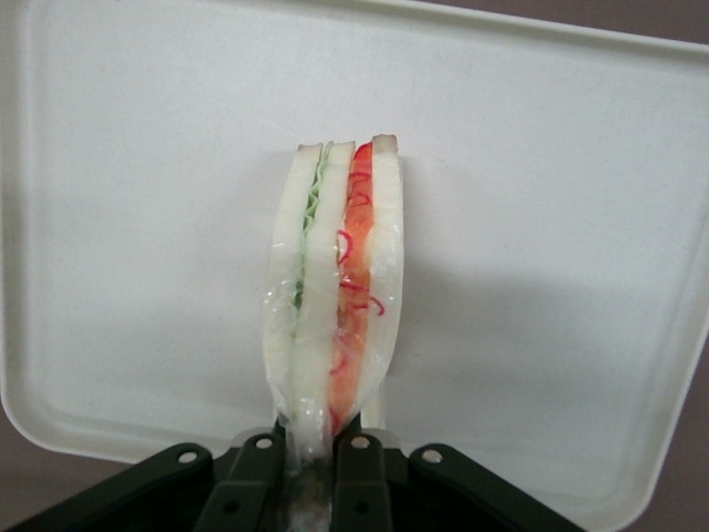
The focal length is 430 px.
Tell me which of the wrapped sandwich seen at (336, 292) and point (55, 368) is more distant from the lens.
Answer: point (55, 368)
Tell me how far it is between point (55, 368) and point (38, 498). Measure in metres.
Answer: 0.092 meters
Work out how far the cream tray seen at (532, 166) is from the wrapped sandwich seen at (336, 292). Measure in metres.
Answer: 0.142 meters
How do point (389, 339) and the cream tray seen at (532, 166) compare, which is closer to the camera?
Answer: point (389, 339)
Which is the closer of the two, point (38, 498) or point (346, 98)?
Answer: point (346, 98)
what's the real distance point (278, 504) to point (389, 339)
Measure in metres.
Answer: 0.055 meters
